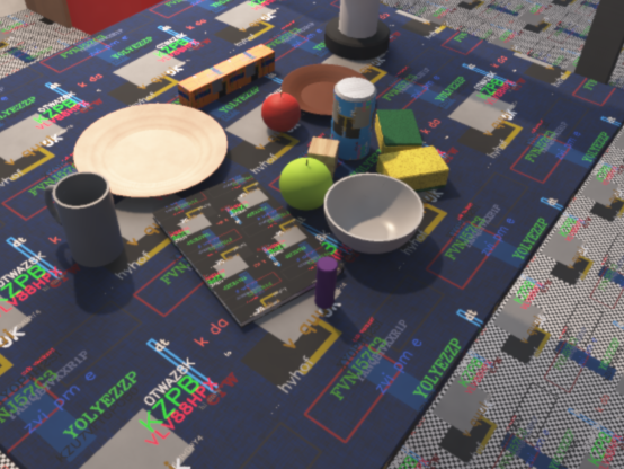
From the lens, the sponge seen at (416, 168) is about 1015 mm away.
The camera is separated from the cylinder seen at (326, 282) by 825 mm.
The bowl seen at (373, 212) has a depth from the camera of 986 mm.
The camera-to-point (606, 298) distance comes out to 2132 mm.
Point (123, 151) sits 1070 mm from the camera.
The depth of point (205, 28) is 1370 mm.
